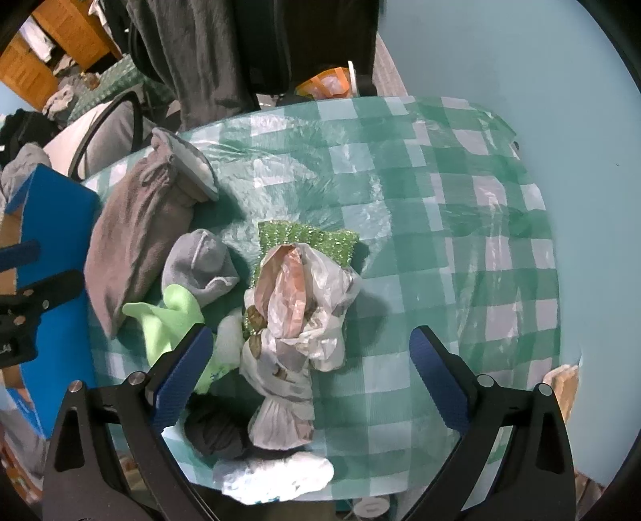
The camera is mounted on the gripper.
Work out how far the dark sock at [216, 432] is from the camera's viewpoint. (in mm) 140
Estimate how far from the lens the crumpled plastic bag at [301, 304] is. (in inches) 5.4
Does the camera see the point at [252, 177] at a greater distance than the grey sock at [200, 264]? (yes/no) Yes.
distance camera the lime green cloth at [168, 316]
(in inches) 5.6
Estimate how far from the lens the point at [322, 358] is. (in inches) 5.4
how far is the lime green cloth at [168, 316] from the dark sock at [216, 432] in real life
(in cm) 9.3
